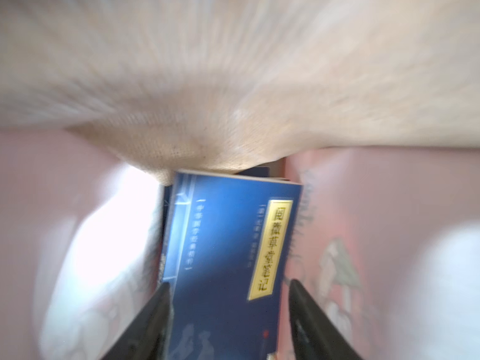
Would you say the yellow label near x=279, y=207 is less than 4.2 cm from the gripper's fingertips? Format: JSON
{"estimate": false}
